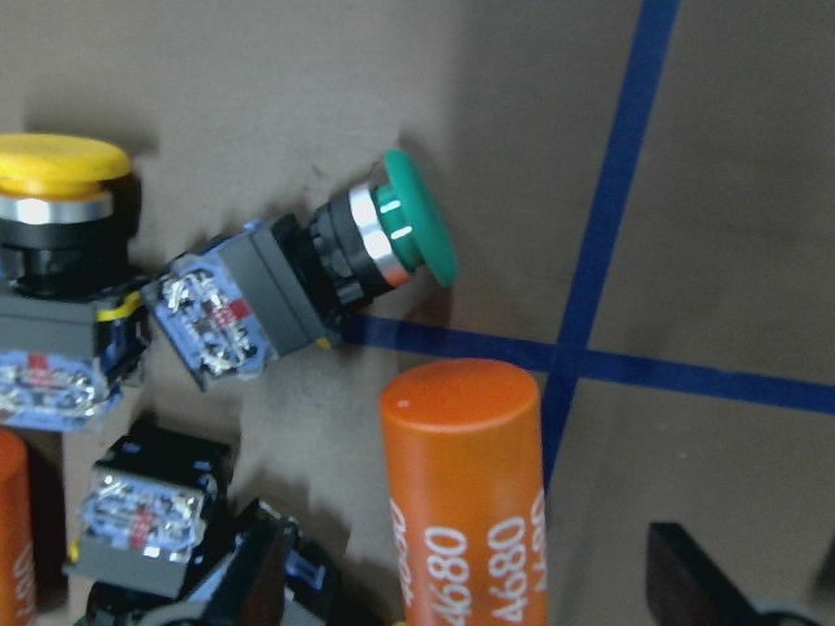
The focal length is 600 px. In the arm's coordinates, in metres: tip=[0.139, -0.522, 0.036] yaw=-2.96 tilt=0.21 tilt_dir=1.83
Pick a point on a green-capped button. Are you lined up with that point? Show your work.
Green-capped button: pixel (393, 241)
Going straight down, the gripper lands at: (467, 531)
Gap right in the image ≈ -0.017 m
Gap up in the image ≈ 0.077 m
Image right, in the arm's axes = (cos(yaw), sin(yaw)) = (cos(-2.96), sin(-2.96)) = (-0.984, -0.181)
Image up, in the arm's axes = (-sin(yaw), cos(yaw)) = (0.181, -0.984)
Move = gap right × image right + gap up × image up = -0.017 × (-0.984, -0.181) + 0.077 × (0.181, -0.984) = (0.031, -0.073) m
Target = tip + move = (0.139, -0.522) + (0.031, -0.073) = (0.170, -0.595) m
Distance to move = √(0.031² + (-0.073)²) = 0.079 m
Lined up (within 0.02 m)? 0.079 ≥ 0.02, so no
